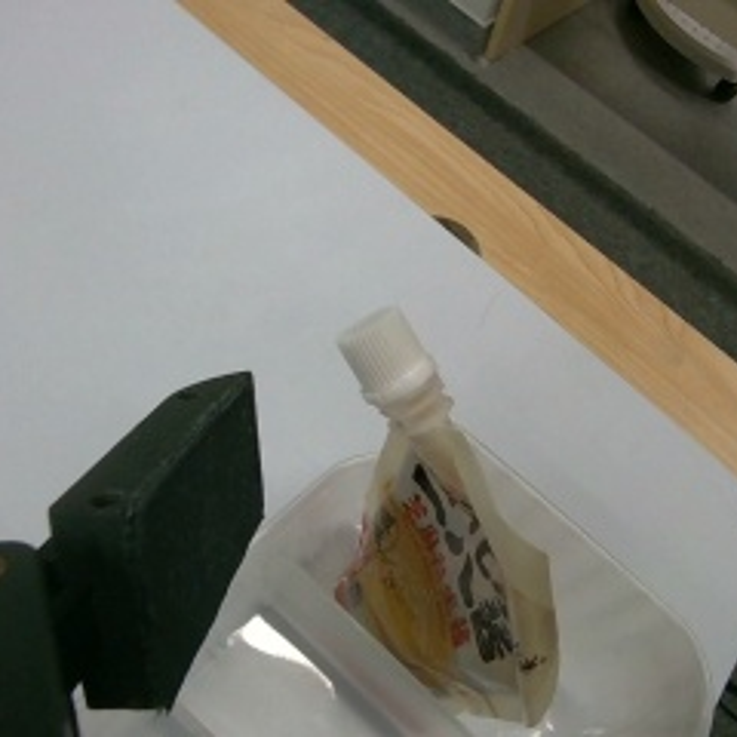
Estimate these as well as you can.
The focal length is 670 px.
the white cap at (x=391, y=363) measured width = 0.017 meters
